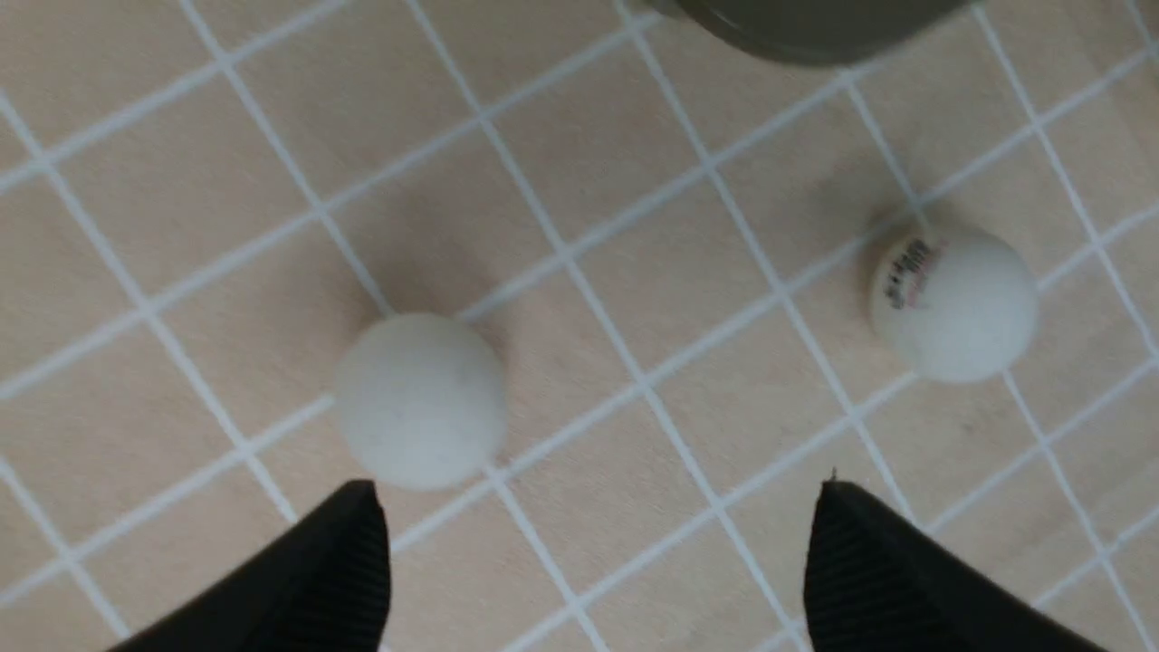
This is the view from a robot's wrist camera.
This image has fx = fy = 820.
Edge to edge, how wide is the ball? ~3.7 centimetres
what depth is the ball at ~17.3 centimetres
